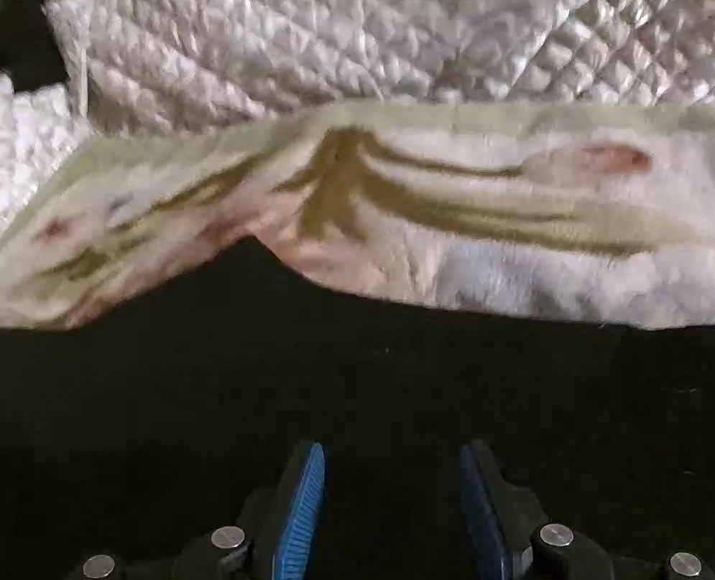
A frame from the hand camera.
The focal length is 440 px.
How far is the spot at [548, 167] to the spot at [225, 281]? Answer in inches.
Just about 8 inches.
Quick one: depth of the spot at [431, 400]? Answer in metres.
Maybe 0.16 metres.
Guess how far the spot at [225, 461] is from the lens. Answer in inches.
I'd say 6 inches.
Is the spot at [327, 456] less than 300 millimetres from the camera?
Yes
